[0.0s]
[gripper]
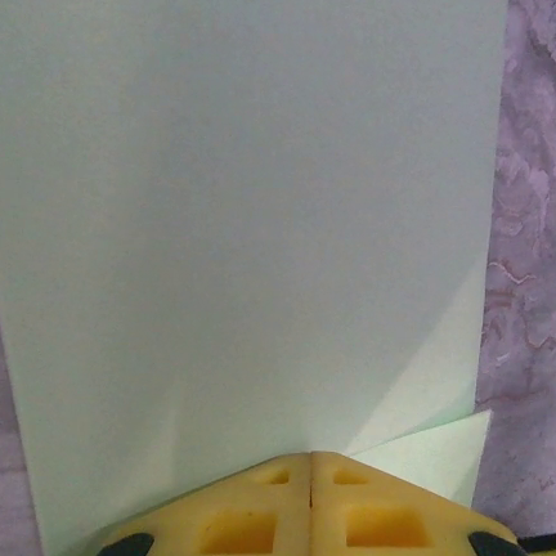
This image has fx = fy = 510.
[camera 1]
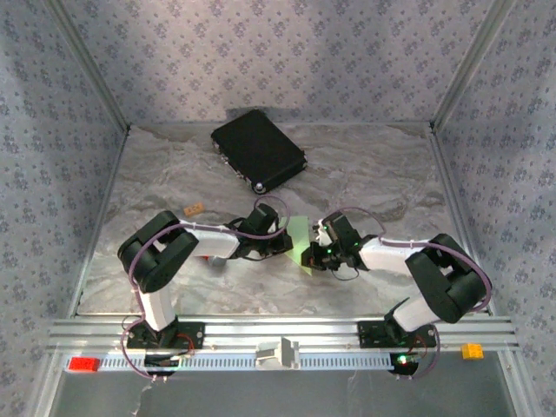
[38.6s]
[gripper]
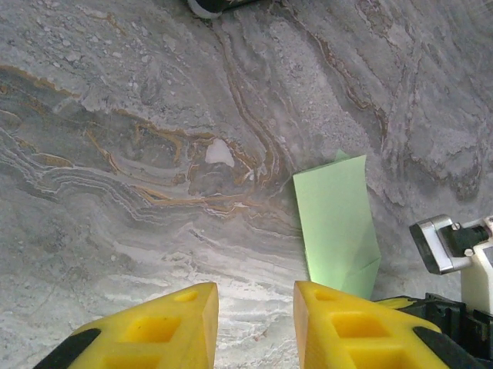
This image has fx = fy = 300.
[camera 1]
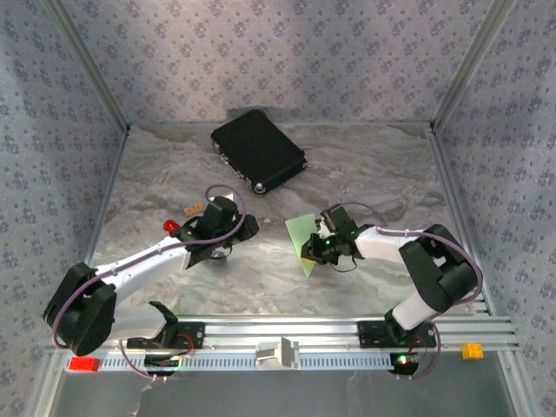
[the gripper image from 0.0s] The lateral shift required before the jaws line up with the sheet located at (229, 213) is 0.5 inches left.
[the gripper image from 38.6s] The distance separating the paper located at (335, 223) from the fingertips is 6.9 inches.
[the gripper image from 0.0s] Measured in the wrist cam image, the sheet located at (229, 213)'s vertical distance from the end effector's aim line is 2.0 inches up.
